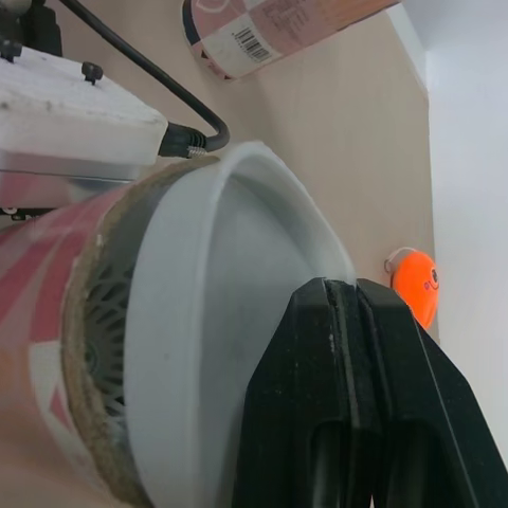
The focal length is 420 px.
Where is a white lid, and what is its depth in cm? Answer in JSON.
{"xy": [237, 235], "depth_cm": 9.8}
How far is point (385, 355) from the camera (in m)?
0.064
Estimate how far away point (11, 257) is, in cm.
9.6
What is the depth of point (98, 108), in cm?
11.2
